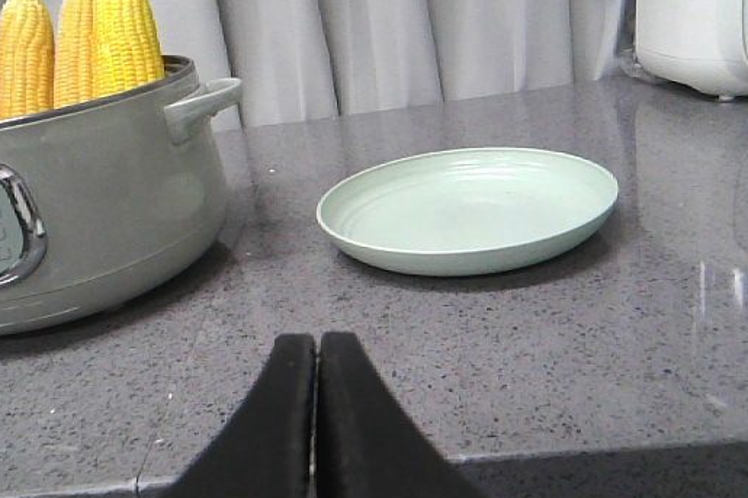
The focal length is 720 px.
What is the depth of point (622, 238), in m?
0.451
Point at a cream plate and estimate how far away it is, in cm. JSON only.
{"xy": [481, 211], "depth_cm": 51.3}
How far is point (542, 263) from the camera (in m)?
0.434
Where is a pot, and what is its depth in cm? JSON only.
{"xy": [29, 222], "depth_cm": 39.5}
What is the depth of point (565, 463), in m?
0.287
